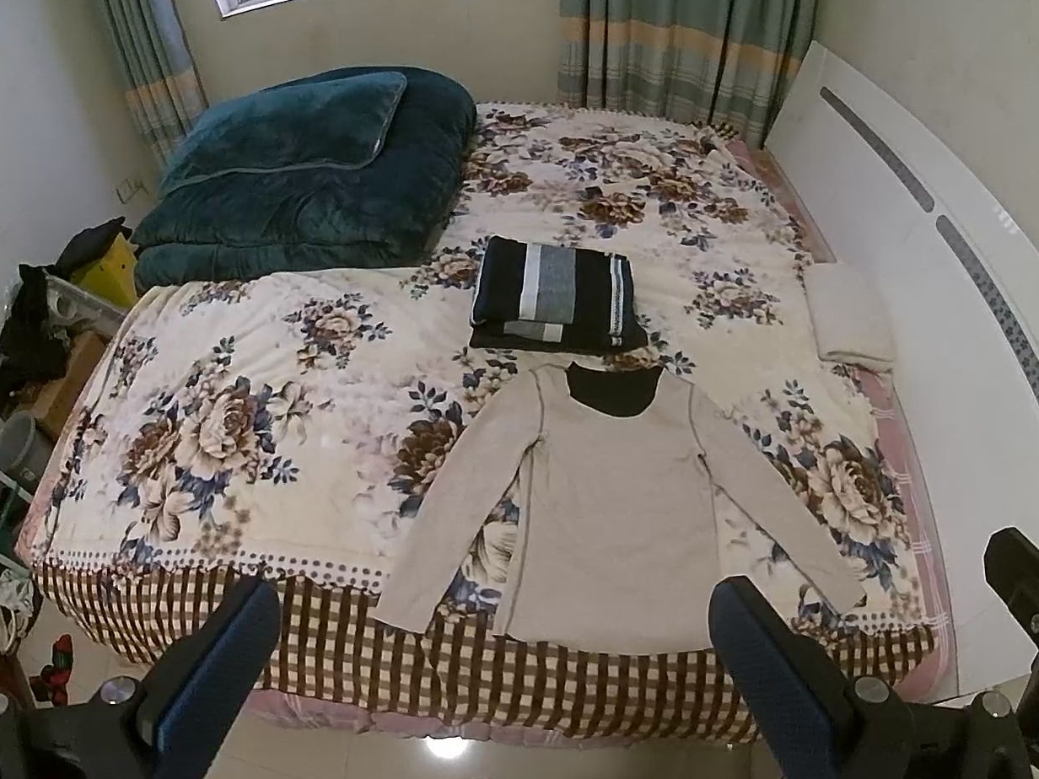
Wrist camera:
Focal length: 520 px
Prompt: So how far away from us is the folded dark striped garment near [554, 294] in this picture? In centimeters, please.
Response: 87.8 centimeters.

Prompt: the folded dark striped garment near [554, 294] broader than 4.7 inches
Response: Yes.

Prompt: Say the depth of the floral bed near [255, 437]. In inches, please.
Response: 32.9 inches.

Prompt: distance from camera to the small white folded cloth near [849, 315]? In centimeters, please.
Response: 89.0 centimeters.

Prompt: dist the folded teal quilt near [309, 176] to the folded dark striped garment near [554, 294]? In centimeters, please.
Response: 64.9 centimeters.

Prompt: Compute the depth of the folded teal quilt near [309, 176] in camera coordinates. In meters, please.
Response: 1.040 meters.

